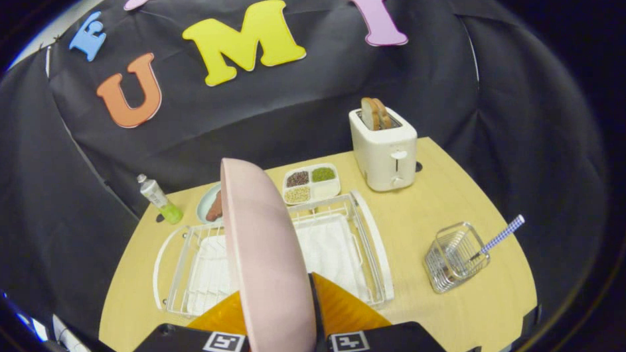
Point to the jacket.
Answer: I can't find the jacket in this picture.
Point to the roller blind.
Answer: I can't find the roller blind in this picture.
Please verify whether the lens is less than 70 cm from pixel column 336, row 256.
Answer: yep
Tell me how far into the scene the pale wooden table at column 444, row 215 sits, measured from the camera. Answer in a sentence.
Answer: From the viewpoint of this photo, the pale wooden table at column 444, row 215 is 41.8 cm away.
